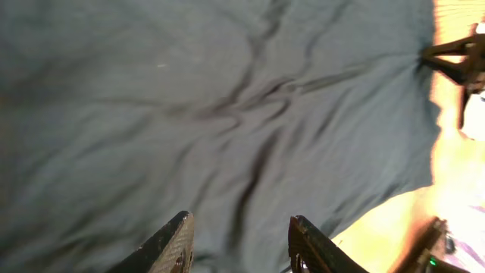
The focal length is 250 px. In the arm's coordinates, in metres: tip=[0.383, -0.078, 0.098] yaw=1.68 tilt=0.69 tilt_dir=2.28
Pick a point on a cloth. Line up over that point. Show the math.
Cloth: at (238, 111)
Where the gripper would land: (160, 171)
Gap right in the picture ~ 0.068 m
Gap up in the picture ~ 0.046 m
Picture right, in the arm's axes = (cos(yaw), sin(yaw)) = (cos(1.68), sin(1.68)) = (-0.109, 0.994)
Picture up, in the arm's axes = (-sin(yaw), cos(yaw)) = (-0.994, -0.109)
Move = gap right * picture right + gap up * picture up = 0.068 * (-0.109, 0.994) + 0.046 * (-0.994, -0.109) = (-0.053, 0.063) m
Target = tip + move = (0.383, -0.078) + (-0.053, 0.063) = (0.330, -0.015) m
Distance to move = sqrt((-0.053)**2 + 0.063**2) = 0.082 m
Lined up before the move (within 0.02 m)? 0.082 >= 0.02, so no
